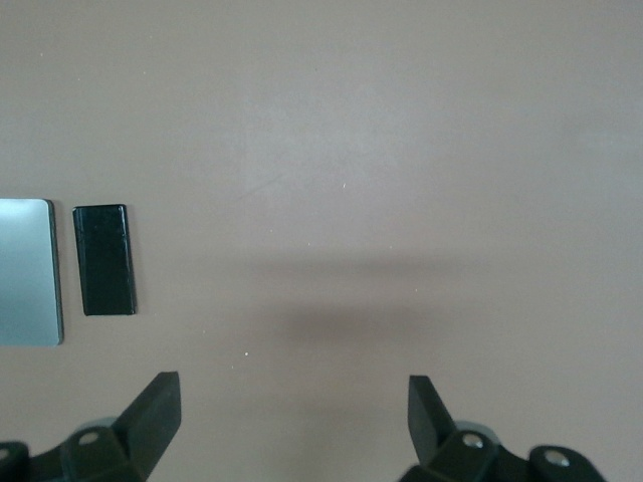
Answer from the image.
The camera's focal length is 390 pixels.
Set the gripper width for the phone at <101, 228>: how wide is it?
approximately 7.7 cm
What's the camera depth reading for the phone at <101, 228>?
approximately 53.6 cm
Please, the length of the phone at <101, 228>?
approximately 15.5 cm
